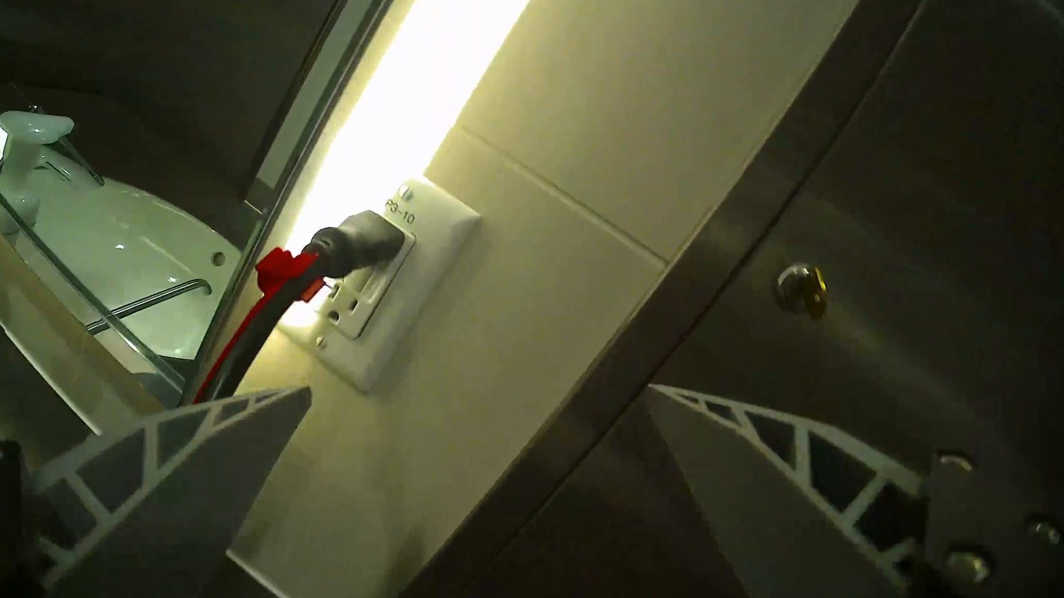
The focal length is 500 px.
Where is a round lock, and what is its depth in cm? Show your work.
Pixel: (798, 290)
Opposite edges: (795, 314), (809, 264)
Span in the image = sqrt((809 - 795)**2 + (314 - 264)**2) = 52 px
Actual span ~ 2.0 cm
Depth = focal length * actual span / span in the image = 500 * 2.0 / 52 = 19.2 cm
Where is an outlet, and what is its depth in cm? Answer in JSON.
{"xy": [392, 287], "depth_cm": 22.3}
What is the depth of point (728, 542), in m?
0.084
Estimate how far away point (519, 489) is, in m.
0.224
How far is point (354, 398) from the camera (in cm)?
23.9
